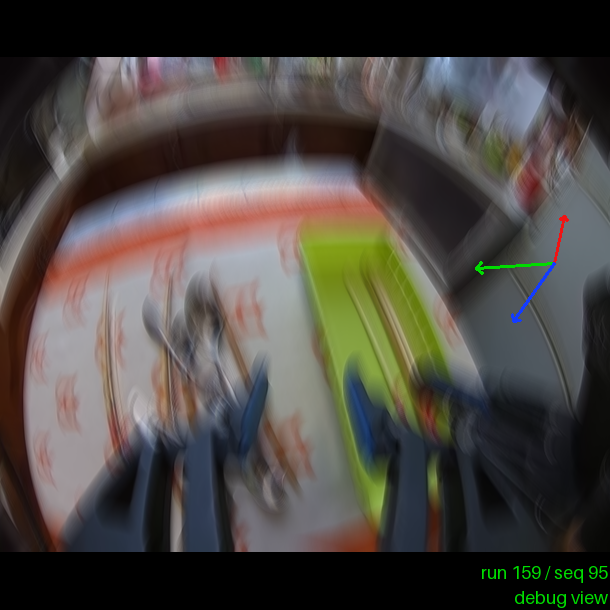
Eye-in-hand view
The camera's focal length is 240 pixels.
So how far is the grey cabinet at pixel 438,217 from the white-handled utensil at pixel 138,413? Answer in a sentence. The segment joining the grey cabinet at pixel 438,217 and the white-handled utensil at pixel 138,413 has a length of 81.8 cm.
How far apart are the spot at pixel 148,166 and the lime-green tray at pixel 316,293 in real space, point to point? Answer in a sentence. The spot at pixel 148,166 and the lime-green tray at pixel 316,293 are 79.8 cm apart.
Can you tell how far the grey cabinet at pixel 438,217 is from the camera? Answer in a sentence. Seen from the camera, the grey cabinet at pixel 438,217 lies at a depth of 59.3 cm.
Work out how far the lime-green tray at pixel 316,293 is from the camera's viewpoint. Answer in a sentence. The depth of the lime-green tray at pixel 316,293 is 21.4 cm.
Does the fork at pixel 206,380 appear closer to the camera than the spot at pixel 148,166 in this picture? yes
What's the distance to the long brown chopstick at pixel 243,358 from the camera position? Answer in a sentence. The distance from the camera to the long brown chopstick at pixel 243,358 is 22.2 cm.
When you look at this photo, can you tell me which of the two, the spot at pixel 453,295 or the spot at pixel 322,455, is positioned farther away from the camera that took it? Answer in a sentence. Between the spot at pixel 453,295 and the spot at pixel 322,455, the object deeper in the scene is the spot at pixel 453,295.
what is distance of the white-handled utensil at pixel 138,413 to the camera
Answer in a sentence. Looking through the camera, the white-handled utensil at pixel 138,413 is about 17.4 cm away.
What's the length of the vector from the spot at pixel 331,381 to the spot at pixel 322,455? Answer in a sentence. The Euclidean distance from the spot at pixel 331,381 to the spot at pixel 322,455 measures 7.2 cm.
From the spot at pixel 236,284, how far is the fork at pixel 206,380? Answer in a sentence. The straight-line distance between the spot at pixel 236,284 and the fork at pixel 206,380 is 11.6 cm.
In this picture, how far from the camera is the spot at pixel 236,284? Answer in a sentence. In this image, the depth of the spot at pixel 236,284 is roughly 26.5 cm.
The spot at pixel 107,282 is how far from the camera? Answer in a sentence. The spot at pixel 107,282 sits 24.4 cm from the camera.
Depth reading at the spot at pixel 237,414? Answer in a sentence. The camera sees the spot at pixel 237,414 at a depth of 8.4 cm.
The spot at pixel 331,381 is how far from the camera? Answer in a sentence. Along the camera's viewing axis, the spot at pixel 331,381 is 21.9 cm out.
